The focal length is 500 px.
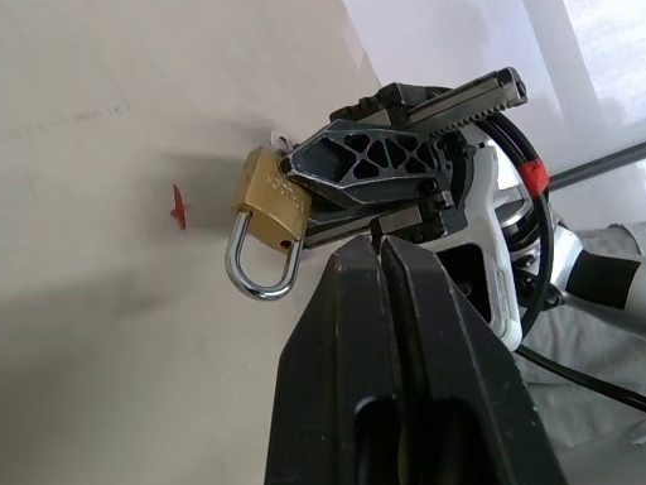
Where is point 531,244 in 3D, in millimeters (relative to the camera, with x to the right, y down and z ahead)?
(90, 1, 214)

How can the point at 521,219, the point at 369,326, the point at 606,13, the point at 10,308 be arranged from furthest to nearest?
the point at 606,13 > the point at 521,219 > the point at 10,308 > the point at 369,326

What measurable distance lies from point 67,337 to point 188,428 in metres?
0.045

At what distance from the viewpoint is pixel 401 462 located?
65 mm

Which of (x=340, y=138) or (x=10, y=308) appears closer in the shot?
(x=10, y=308)

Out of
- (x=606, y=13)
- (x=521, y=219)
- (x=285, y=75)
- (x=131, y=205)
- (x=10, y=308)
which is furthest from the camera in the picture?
(x=606, y=13)

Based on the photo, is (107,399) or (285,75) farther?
(285,75)

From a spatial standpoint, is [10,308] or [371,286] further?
[10,308]

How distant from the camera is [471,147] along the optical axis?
0.637 feet

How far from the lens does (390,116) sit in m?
0.183

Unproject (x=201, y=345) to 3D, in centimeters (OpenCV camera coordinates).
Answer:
(-3.8, 3.2, 15.6)

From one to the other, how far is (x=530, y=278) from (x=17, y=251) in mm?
194

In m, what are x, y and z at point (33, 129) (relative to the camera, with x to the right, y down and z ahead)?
(-0.070, -0.028, 0.120)

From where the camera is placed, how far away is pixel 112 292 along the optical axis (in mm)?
129

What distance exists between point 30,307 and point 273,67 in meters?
0.222

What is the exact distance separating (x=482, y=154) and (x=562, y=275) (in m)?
0.172

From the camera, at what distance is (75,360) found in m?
0.114

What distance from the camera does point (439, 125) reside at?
0.179m

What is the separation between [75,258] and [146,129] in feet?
0.184

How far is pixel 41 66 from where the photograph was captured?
0.419 ft

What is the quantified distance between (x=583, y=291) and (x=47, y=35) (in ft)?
1.067

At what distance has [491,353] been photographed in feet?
0.218

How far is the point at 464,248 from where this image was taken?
19.3 cm
